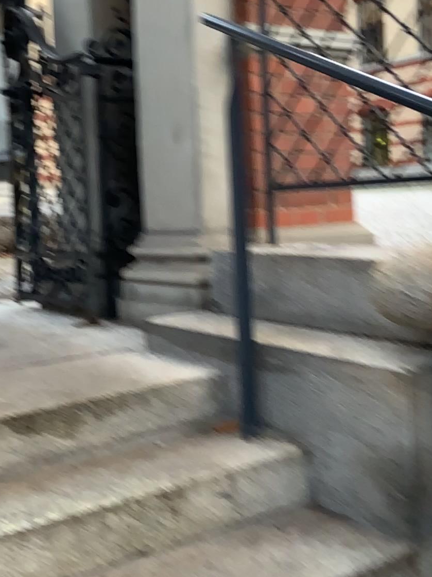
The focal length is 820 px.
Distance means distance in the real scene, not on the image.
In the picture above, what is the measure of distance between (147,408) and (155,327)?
1.58ft

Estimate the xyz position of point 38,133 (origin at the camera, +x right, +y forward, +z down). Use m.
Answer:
(-0.82, 3.74, -0.71)

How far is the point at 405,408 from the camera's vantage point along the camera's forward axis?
1.90 meters

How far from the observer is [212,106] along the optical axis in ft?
9.55

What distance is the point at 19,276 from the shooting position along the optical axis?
3.86 m

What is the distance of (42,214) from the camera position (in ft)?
12.3

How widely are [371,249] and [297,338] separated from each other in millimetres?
381

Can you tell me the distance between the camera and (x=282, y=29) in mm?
2964

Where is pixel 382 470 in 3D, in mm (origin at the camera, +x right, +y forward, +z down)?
(375, 1923, 406)

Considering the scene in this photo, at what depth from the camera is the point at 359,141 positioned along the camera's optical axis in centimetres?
247

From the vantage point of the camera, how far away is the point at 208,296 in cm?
281

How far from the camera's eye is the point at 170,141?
3031mm

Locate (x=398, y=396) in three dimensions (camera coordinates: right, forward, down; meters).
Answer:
(0.41, 1.90, 0.24)

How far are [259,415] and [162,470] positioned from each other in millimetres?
366

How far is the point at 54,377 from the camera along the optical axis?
2.28 meters

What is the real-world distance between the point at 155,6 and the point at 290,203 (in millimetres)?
897
